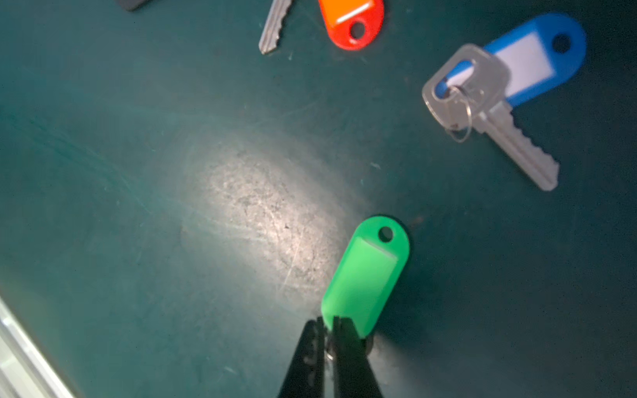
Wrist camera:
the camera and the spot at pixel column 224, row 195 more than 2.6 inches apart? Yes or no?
Yes
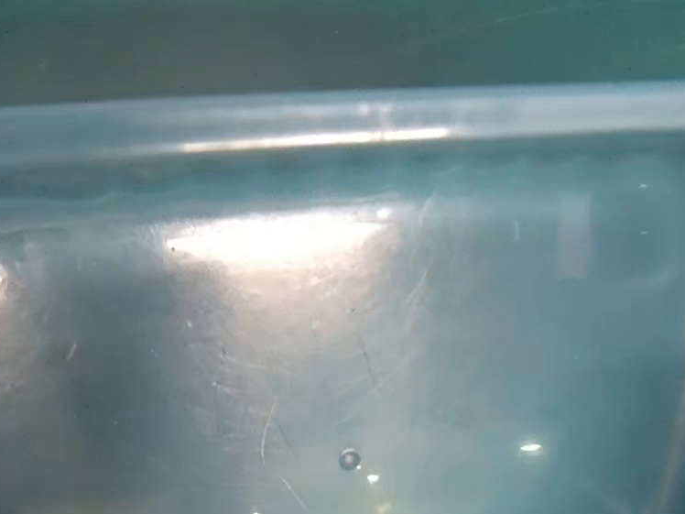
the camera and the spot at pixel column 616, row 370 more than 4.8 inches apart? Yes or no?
Yes
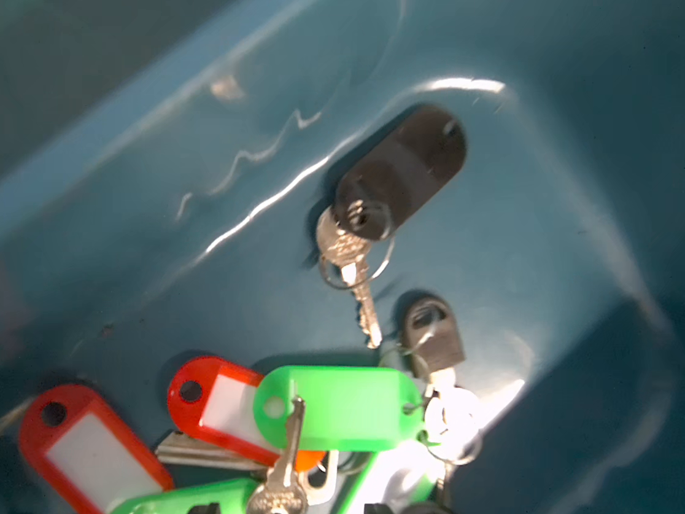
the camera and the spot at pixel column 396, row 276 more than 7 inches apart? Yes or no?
No
